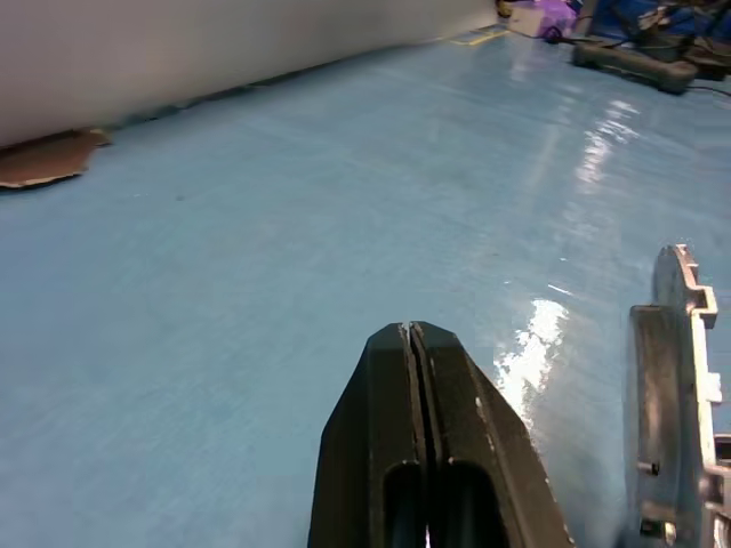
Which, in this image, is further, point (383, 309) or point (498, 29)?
point (498, 29)

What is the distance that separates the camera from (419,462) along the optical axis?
0.062 meters

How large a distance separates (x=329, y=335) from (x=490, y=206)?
0.184 meters

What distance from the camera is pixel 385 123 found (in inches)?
17.06

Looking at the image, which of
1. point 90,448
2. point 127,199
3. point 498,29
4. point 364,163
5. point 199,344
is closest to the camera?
point 90,448

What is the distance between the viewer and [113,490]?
163 mm

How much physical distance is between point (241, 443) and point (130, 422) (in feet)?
0.154

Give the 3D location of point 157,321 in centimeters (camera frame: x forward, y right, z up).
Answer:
(22.2, -10.3, -2.1)

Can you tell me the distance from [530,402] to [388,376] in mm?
161

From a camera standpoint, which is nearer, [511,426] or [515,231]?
[511,426]

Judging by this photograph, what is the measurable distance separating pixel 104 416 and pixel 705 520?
0.200m

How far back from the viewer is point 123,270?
24.3 cm

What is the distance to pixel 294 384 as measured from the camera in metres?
0.203

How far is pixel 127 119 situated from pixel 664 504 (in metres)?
0.427

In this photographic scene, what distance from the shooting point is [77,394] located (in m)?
0.190

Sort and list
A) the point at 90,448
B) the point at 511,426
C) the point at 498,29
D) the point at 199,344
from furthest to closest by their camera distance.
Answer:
the point at 498,29 > the point at 199,344 > the point at 90,448 > the point at 511,426

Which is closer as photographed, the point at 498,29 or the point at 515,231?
the point at 515,231

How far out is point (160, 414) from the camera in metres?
0.188

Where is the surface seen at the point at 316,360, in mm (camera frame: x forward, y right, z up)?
(213, -23, -38)

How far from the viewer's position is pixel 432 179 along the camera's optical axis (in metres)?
0.362

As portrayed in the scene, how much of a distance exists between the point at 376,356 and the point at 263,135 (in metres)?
0.346

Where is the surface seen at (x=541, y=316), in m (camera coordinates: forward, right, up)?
(0.257, 0.101, -0.021)

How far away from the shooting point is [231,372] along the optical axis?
205 millimetres
